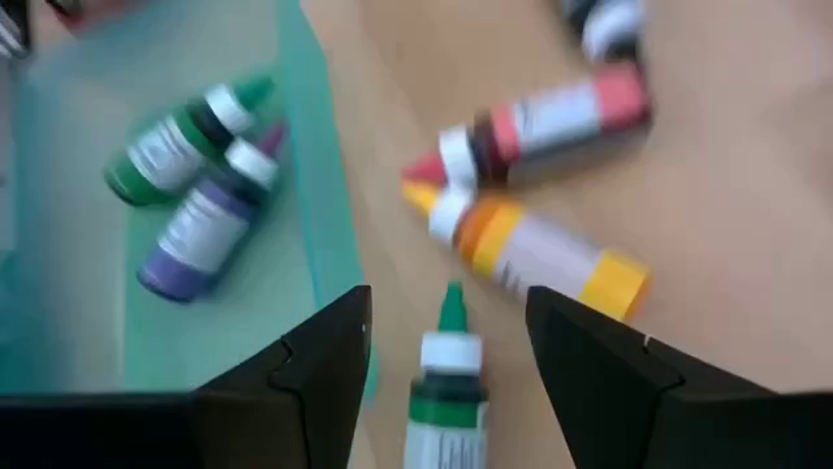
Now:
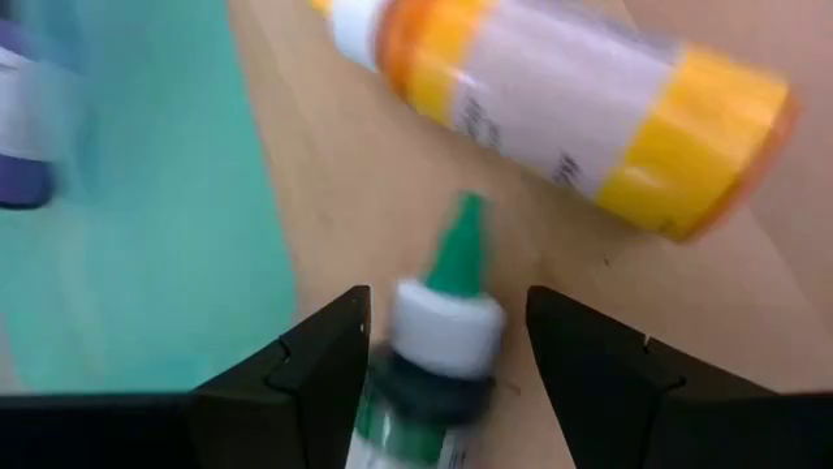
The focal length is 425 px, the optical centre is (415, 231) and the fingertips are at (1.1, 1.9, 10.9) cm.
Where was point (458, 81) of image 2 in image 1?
[501, 253]
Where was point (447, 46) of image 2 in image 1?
[499, 235]
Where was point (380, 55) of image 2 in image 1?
[456, 240]
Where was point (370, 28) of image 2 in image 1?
[457, 222]
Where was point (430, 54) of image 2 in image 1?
[489, 238]
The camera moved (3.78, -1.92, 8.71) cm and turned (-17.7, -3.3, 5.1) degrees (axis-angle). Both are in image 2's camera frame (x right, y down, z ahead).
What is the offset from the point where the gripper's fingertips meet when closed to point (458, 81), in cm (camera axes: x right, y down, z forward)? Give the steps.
Same point in image 1: (501, 253)
Lens distortion: small
Corrected for the turn = (501, 253) rotated by (17.7, 3.3, -5.1) degrees = (526, 109)
Shift in x = 526 - 458 = 68 px
Pixels from centre = 526 - 415 = 111 px
Depth = (focal length · move right - pixels from centre · move ahead) / shift = (425 · 3.78 - 111 · 8.71) / 68 = (1606.5 - 966.81) / 68 = 639.69 / 68 = 9.4 cm
Right of the camera = (x - centre x) · depth / focal length = (458 - 415) · 9.4 / 425 = 1.0 cm
Down from the camera = (y - centre y) · depth / focal length = (81 - 231) · 9.4 / 425 = -3.3 cm
From the fingertips = (right, down, depth) - fingertips = (1.0, -3.3, 9.4) - (1.1, 1.9, 10.9) = (-0.1, -5.2, -1.5) cm
Between the fingers? no
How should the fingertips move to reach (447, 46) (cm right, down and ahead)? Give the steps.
Same point in image 1: (499, 235)
Lens distortion: small
Corrected for the turn = (499, 235) rotated by (17.7, 3.3, -5.1) degrees = (524, 90)
Shift in x = 524 - 447 = 77 px
Pixels from centre = 524 - 415 = 109 px
Depth = (focal length · move right - pixels from centre · move ahead) / shift = (425 · 3.78 - 109 · 8.71) / 77 = (1606.5 - 949.39) / 77 = 657.11 / 77 = 8.5 cm
Right of the camera = (x - centre x) · depth / focal length = (447 - 415) · 8.5 / 425 = 0.6 cm
Down from the camera = (y - centre y) · depth / focal length = (46 - 231) · 8.5 / 425 = -3.7 cm
From the fingertips = (right, down, depth) - fingertips = (0.6, -3.7, 8.5) - (1.1, 1.9, 10.9) = (-0.5, -5.6, -2.4) cm
Between the fingers? no
